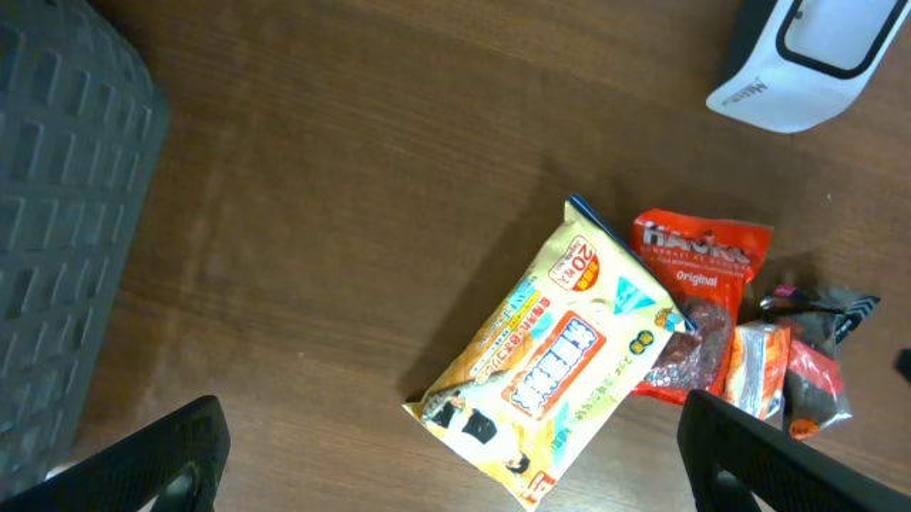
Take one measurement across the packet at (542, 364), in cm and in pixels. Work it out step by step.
Physical size ≈ 19.8 cm
Opposite edges: (465, 457), (634, 256)
Apparent size = √((634 - 465)² + (457 - 256)²) = 263 px
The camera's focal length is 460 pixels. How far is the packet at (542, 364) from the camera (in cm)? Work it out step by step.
Depth = focal length × physical size / apparent size = 460 × 19.8 / 263 = 34.6 cm
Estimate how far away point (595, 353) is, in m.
0.347
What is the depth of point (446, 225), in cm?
37.5
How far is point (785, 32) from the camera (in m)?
0.322
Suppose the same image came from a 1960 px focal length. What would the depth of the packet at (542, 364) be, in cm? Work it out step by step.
Depth = focal length × physical size / apparent size = 1960 × 19.8 / 263 = 147.6 cm
